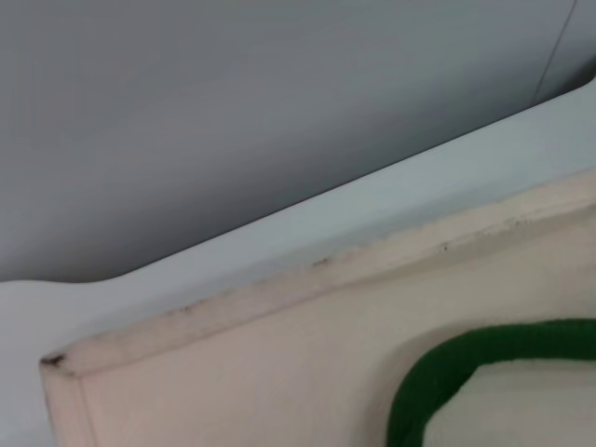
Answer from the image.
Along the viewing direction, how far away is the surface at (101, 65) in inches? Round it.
9 inches
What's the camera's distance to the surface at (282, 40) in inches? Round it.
10 inches
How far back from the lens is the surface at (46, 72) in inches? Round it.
8 inches
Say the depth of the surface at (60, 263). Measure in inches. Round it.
12 inches
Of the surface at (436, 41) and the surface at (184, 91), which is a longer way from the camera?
The surface at (436, 41)
